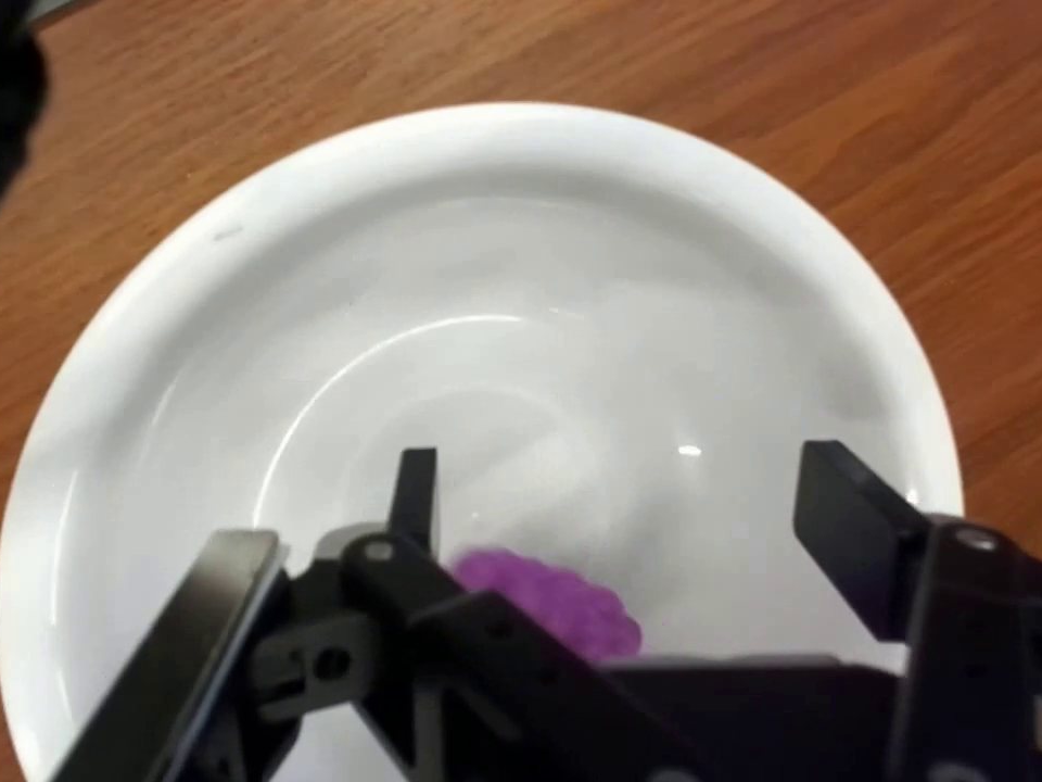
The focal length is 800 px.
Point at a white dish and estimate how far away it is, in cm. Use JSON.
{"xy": [515, 284], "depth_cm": 20.9}
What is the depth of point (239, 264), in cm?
14.7
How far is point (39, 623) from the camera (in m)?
0.147
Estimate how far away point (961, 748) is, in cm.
7.1
